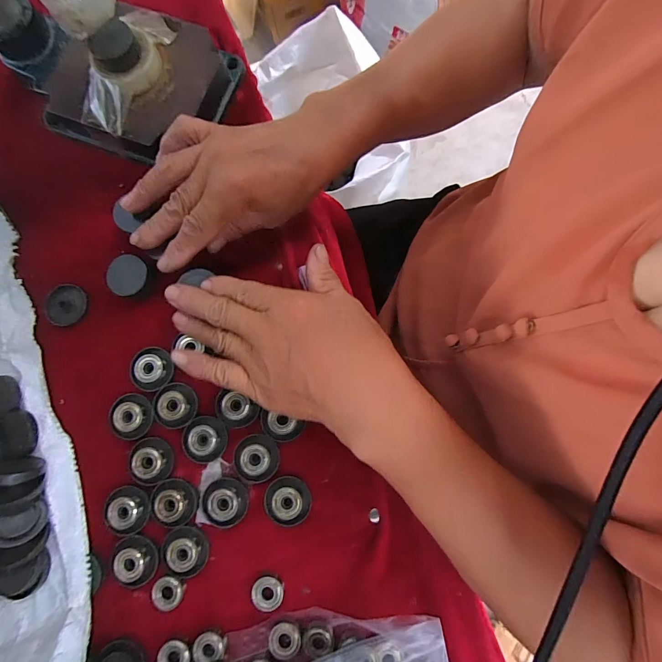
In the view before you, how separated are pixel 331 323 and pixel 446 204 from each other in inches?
9.19

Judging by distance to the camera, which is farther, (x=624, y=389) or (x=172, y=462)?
(x=172, y=462)

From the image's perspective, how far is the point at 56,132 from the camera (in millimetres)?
306

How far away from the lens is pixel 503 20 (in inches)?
10.12

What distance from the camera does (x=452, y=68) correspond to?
26.7 cm

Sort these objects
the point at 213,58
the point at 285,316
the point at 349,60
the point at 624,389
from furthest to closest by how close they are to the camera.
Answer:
the point at 349,60, the point at 213,58, the point at 285,316, the point at 624,389

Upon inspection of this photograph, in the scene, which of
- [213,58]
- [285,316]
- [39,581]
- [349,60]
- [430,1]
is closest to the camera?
[285,316]

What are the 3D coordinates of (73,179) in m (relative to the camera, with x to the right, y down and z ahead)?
(-0.219, -0.128, 0.301)

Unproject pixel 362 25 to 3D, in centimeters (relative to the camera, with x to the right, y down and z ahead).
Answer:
(8.2, -80.0, 92.9)

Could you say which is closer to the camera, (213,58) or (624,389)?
(624,389)

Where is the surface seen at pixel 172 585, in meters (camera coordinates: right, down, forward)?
(-0.110, 0.176, 0.246)

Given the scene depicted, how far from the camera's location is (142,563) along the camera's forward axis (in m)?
0.25

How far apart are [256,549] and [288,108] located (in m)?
0.77

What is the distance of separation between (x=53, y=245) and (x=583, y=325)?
1.252ft

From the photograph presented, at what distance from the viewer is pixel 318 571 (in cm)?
24.2

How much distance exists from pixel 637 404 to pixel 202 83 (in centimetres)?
34.7

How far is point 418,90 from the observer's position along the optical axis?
261 millimetres

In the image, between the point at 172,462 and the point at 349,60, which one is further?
the point at 349,60

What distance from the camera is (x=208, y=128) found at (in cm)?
25.6

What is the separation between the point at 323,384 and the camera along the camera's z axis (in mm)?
195

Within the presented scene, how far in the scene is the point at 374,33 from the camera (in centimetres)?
93.4

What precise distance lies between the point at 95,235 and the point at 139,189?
6.8 centimetres

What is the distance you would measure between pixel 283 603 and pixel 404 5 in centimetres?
113.6
